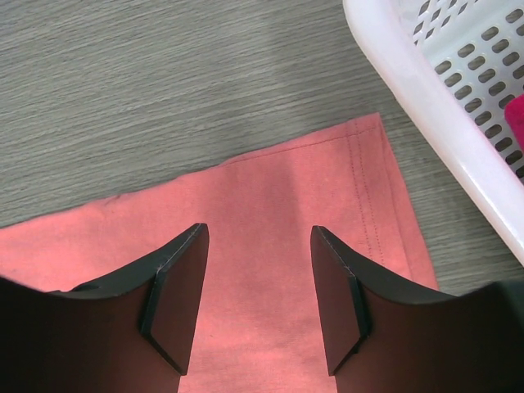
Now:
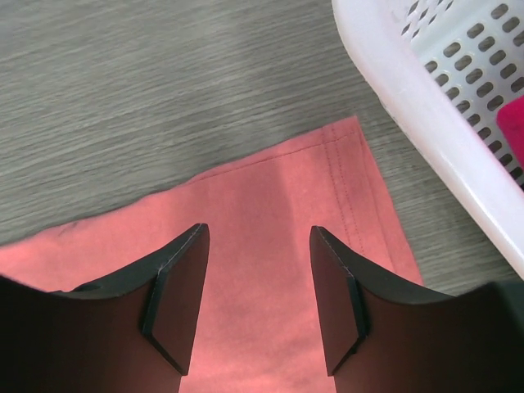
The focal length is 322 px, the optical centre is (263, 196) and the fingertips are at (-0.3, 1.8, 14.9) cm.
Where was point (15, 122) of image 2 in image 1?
[69, 104]
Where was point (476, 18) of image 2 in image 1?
[491, 22]
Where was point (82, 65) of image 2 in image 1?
[129, 57]
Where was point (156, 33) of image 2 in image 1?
[196, 30]
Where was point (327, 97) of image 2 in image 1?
[346, 92]
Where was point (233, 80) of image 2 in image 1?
[261, 73]
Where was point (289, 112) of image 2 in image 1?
[310, 104]
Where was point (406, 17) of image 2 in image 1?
[417, 17]
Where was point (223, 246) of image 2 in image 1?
[248, 226]
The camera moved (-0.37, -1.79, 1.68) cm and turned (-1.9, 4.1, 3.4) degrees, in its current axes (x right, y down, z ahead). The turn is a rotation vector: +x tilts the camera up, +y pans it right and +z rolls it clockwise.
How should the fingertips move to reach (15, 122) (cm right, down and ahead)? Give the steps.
Same point in image 1: (69, 104)
Lens distortion: small
Corrected for the turn = (69, 104) rotated by (1.9, -4.1, -3.4) degrees = (28, 101)
Disparity in y = 101 - 122 = -21 px
Pixels from centre = 101 - 196 = -95 px
Depth = (focal length · move down - pixels from centre · move ahead) / disparity = (322 · (-1.79) - (-95) · 1.68) / (-21) = (-576.38 - (-159.6)) / (-21) = -416.78 / (-21) = 19.8 cm
Right of the camera ≈ -15.5 cm
Down from the camera ≈ -4.6 cm
Offset = (right, down, depth) - fingertips = (-15.5, -4.6, 19.8) - (-0.3, 1.8, 14.9) = (-15.2, -6.4, 4.9) cm
Between the fingers? no
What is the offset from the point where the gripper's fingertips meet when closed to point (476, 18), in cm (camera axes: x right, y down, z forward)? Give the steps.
Same point in image 1: (491, 22)
Lens distortion: small
Corrected for the turn = (491, 22) rotated by (1.9, -4.1, -3.4) degrees = (451, 4)
Disparity in x = 451 - 476 = -25 px
Pixels from centre = 451 - 263 = 188 px
Depth = (focal length · move right - pixels from centre · move ahead) / disparity = (322 · (-0.37) - 188 · 1.68) / (-25) = (-119.14 - 315.84) / (-25) = -434.98 / (-25) = 17.4 cm
Right of the camera ≈ 11.7 cm
Down from the camera ≈ -9.7 cm
Offset = (right, down, depth) - fingertips = (11.7, -9.7, 17.4) - (-0.3, 1.8, 14.9) = (12.0, -11.5, 2.5) cm
Between the fingers? no
